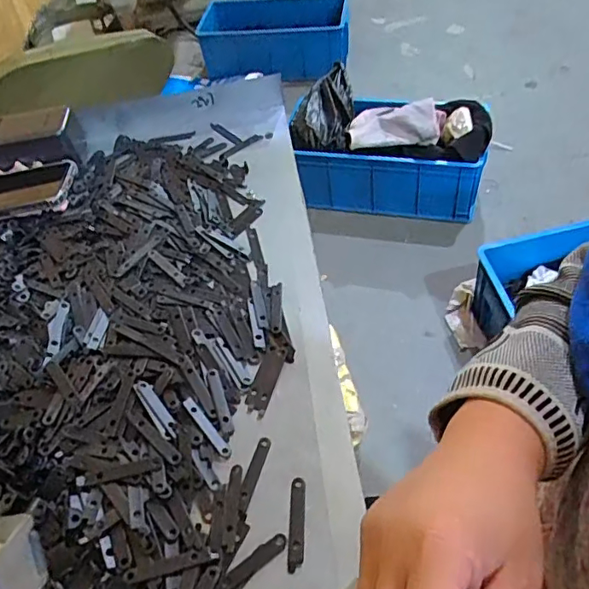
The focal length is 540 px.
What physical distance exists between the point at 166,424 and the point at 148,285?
0.13 m

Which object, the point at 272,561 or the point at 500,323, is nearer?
the point at 272,561

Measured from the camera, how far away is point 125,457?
0.36 m

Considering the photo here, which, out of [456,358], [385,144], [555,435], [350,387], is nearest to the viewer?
[555,435]

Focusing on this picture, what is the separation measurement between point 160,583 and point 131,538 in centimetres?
3.3

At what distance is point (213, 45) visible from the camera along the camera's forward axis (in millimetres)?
2479

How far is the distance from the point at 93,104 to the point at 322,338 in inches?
54.66

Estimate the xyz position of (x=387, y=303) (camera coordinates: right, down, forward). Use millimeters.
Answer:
(240, 23, 1407)

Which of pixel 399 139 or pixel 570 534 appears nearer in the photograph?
pixel 570 534

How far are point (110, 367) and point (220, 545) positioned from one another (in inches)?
6.07

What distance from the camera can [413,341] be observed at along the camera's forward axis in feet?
4.50

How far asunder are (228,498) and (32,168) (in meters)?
0.43

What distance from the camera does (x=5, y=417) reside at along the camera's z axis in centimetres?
38.2

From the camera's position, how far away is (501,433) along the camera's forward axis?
0.932 feet

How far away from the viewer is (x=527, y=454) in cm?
27.3

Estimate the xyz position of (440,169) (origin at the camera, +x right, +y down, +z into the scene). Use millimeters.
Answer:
(400, -341, 1484)

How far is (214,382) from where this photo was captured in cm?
39.1

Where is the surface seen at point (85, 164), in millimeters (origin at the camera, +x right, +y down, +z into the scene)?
(-227, -142, 592)

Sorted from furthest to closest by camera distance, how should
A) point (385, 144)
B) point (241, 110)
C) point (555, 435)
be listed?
1. point (385, 144)
2. point (241, 110)
3. point (555, 435)

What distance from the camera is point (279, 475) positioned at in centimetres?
34.8

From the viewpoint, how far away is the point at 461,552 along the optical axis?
225mm

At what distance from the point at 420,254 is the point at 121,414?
54.28 inches
